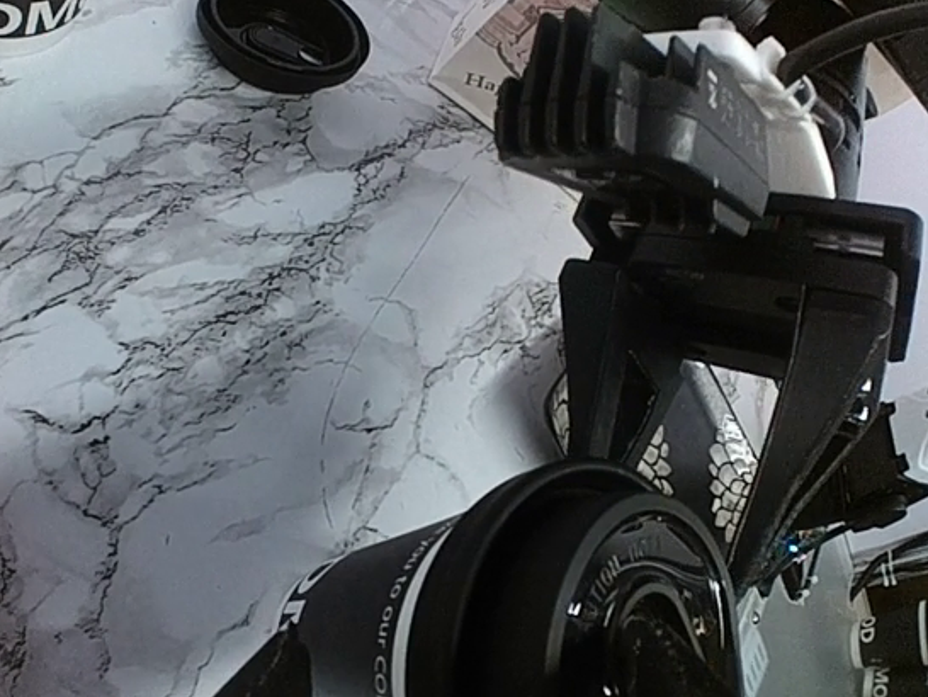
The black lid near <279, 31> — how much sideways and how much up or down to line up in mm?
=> 98 left and 137 up
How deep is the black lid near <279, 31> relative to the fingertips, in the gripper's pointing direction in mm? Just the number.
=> 239
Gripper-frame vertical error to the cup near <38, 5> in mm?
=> 147 up
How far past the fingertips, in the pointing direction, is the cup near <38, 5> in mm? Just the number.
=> 121
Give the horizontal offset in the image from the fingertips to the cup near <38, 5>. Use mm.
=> 159 left
